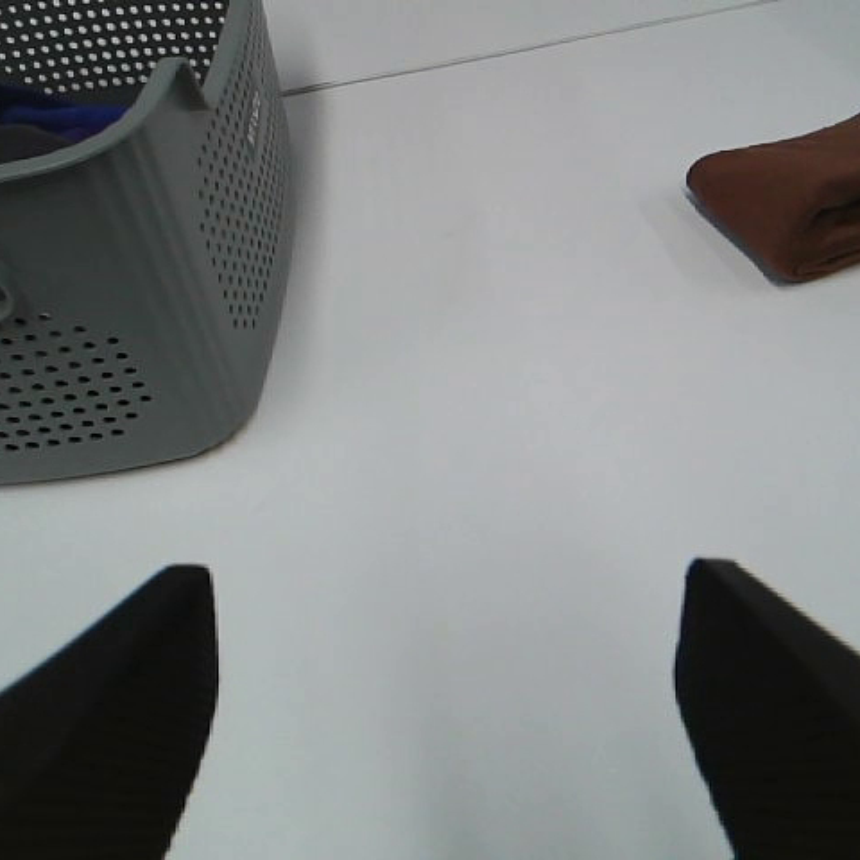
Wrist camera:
Prompt: Does the basket at (131, 249) sit on the left-hand side of the gripper in this picture? Answer in JSON.
Response: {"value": true}

Prompt: Along the viewing direction, how far away is the basket at (131, 249) in mm? Answer in JSON.
Response: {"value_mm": 357}

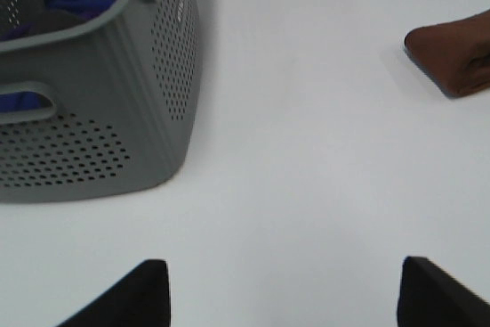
Prompt: Does the basket at (116, 77) sit on the left-hand side of the gripper in this picture? Answer in JSON.
Response: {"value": true}

Prompt: Along the viewing direction, how far away is the basket at (116, 77) in mm? Answer in JSON.
Response: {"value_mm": 338}

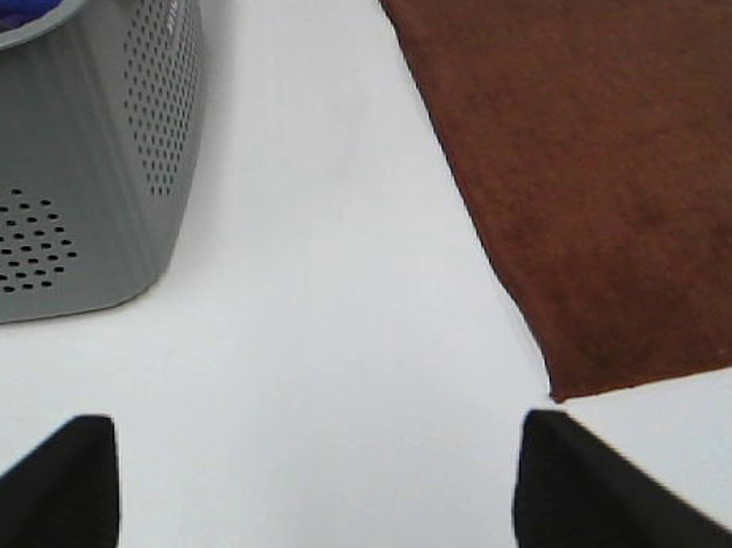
Prompt: Does the basket at (61, 119) sit on the left-hand side of the gripper in this picture? Answer in JSON.
Response: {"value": true}

Prompt: Along the viewing direction, how far away is the basket at (61, 119) in mm? Answer in JSON.
Response: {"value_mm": 356}

